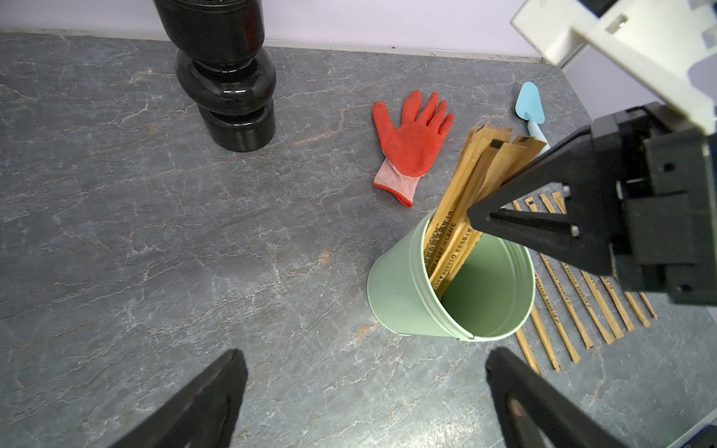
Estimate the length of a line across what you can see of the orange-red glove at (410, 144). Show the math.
Physical span ≈ 10.9 cm
Edges: (376, 127), (436, 157)
Span in pixels = sqrt((436 - 376)^2 + (157 - 127)^2) = 67 px
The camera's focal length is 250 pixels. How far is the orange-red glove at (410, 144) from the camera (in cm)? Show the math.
Depth = focal length * physical span / span in pixels = 250 * 10.9 / 67 = 40.7 cm
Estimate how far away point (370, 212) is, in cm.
36.9
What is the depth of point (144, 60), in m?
0.368
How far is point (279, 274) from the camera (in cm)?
30.9
